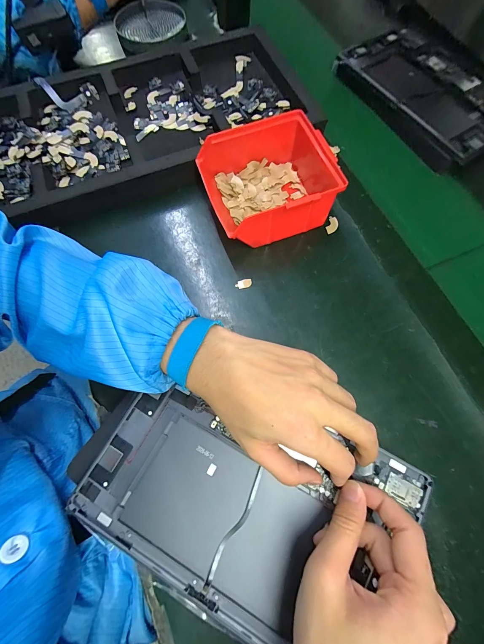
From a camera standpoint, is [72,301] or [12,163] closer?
[72,301]

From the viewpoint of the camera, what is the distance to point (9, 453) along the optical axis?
0.293 meters

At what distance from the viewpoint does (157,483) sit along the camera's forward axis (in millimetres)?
231

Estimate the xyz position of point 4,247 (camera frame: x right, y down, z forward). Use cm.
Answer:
(-20.0, -6.3, 22.8)

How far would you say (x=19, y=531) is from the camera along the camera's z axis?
0.245 metres

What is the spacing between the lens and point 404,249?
1.061 ft

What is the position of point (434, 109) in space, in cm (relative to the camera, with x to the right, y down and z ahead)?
(27.1, -30.1, 38.2)

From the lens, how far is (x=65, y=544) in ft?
0.822

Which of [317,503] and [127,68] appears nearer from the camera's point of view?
[317,503]

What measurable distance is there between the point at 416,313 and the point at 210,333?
236 millimetres

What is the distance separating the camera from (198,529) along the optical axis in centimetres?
21.8

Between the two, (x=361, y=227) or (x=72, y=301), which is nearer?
(x=72, y=301)

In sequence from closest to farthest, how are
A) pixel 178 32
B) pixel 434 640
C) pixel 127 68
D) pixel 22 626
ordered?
pixel 434 640 < pixel 22 626 < pixel 127 68 < pixel 178 32

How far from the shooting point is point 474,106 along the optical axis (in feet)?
1.244

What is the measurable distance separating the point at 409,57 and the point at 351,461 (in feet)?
1.879

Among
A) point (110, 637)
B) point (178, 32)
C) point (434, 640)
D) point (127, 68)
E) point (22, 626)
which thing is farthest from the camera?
point (178, 32)

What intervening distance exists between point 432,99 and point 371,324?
0.357m

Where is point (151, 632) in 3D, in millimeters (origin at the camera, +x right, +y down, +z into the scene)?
(-123, 420, 366)

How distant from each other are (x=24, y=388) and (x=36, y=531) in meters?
0.250

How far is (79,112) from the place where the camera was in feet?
1.205

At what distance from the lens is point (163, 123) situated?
0.372 meters

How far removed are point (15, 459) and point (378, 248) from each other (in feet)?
1.560

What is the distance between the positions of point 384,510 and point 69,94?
0.596 m
